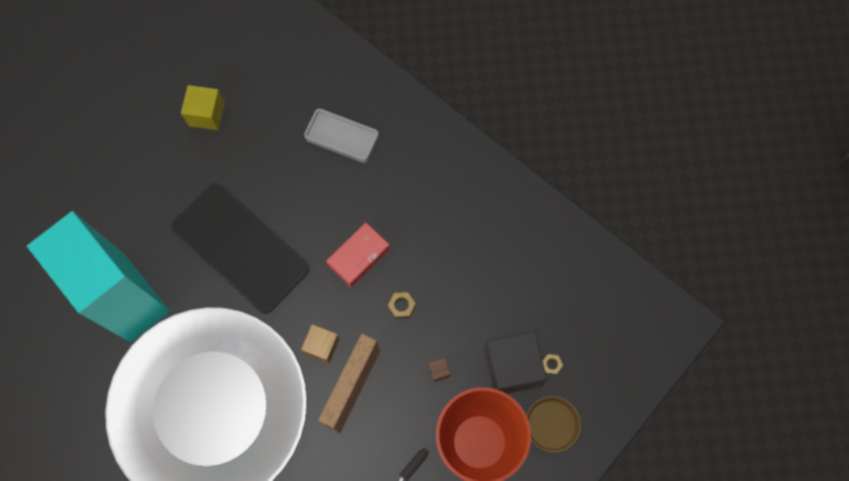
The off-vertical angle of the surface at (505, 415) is 15°.
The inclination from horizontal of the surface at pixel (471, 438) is 0°.
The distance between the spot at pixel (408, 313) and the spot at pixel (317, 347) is 104 mm.
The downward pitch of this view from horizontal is 73°.
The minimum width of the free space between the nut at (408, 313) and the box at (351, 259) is 41 mm.
